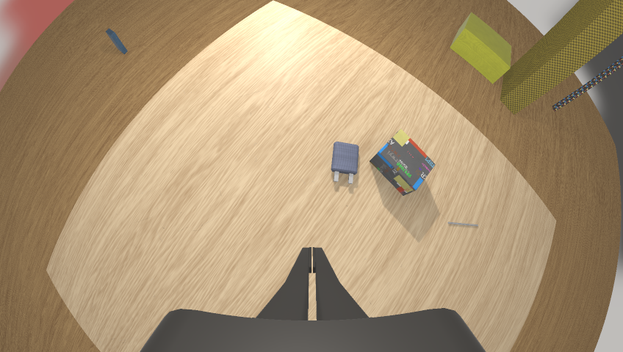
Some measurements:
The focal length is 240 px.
How far above or below the gripper's pointing line is the box seen at [402, 163] in the wrist camera image?

up by 3.1 cm

Find the left/right offset of the driver bit seen at [463, 224] relative to the tips of the gripper.

right by 26.6 cm

need to line up on the plug seen at [344, 160], how much each way

right by 4.9 cm; up by 3.1 cm

what sideways move puts the gripper in line with the box seen at [402, 163]?

right by 13.1 cm

